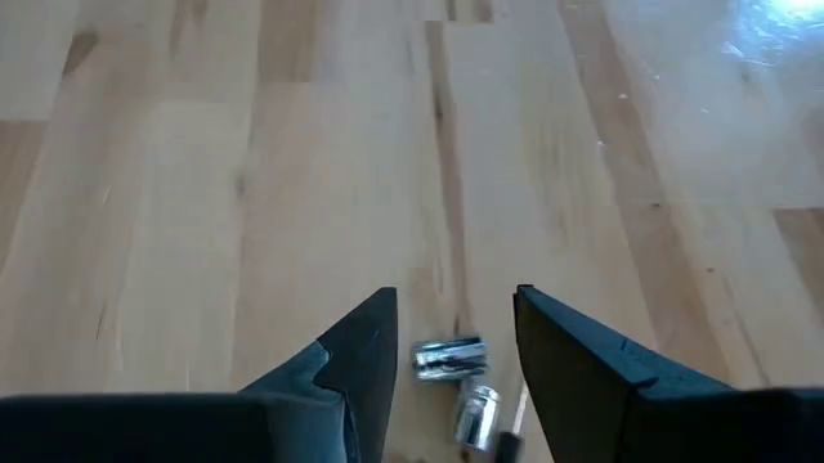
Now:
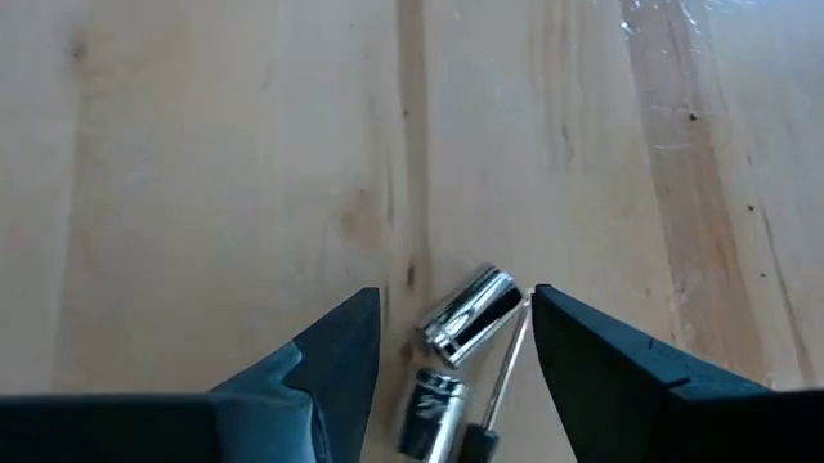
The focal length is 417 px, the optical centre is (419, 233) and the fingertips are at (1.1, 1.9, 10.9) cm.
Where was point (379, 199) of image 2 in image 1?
[432, 276]
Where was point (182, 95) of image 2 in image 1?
[304, 210]
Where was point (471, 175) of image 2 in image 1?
[497, 257]
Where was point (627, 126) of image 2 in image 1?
[608, 215]
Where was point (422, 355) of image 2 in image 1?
[467, 383]
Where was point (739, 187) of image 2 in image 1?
[698, 254]
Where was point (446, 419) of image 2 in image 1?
[485, 414]
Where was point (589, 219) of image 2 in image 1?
[584, 283]
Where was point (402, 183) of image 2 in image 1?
[447, 264]
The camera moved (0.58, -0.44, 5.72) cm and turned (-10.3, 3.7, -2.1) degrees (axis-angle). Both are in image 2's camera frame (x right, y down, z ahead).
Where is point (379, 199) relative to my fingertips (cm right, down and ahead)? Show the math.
Same point in image 1: (432, 276)
Lens distortion: small
With the camera's turn undone = (432, 276) rotated by (10.3, -3.7, 2.1) degrees = (405, 201)
Parallax in x = 405 - 379 = 26 px
Pixels from centre = 405 - 419 = -14 px
Depth = (focal length · move right - pixels from centre · move ahead) / parallax = (417 · 0.58 - (-14) · 5.72) / 26 = (241.86 - (-80.08)) / 26 = 321.94 / 26 = 12.4 cm
Right of the camera = (x - centre x) · depth / focal length = (379 - 419) · 12.4 / 417 = -1.2 cm
Down from the camera = (y - centre y) · depth / focal length = (199 - 233) · 12.4 / 417 = -1.0 cm
Offset = (right, down, depth) - fingertips = (-1.2, -1.0, 12.4) - (1.1, 1.9, 10.9) = (-2.3, -2.9, 1.5) cm
If I closed now, would that point be between the fingertips? no
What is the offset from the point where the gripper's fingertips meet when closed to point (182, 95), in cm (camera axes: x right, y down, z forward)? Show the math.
Same point in image 1: (304, 210)
Lens distortion: small
With the camera's turn undone = (304, 210) rotated by (10.3, -3.7, 2.1) degrees = (273, 127)
Parallax in x = 273 - 182 = 91 px
Pixels from centre = 273 - 419 = -146 px
Depth = (focal length · move right - pixels from centre · move ahead) / parallax = (417 · 0.58 - (-146) · 5.72) / 91 = (241.86 - (-835.12)) / 91 = 1076.98 / 91 = 11.8 cm
Right of the camera = (x - centre x) · depth / focal length = (182 - 419) · 11.8 / 417 = -6.7 cm
Down from the camera = (y - centre y) · depth / focal length = (95 - 233) · 11.8 / 417 = -3.9 cm
Offset = (right, down, depth) - fingertips = (-6.7, -3.9, 11.8) - (1.1, 1.9, 10.9) = (-7.8, -5.8, 0.9) cm
If I closed now, would that point be between the fingertips? no
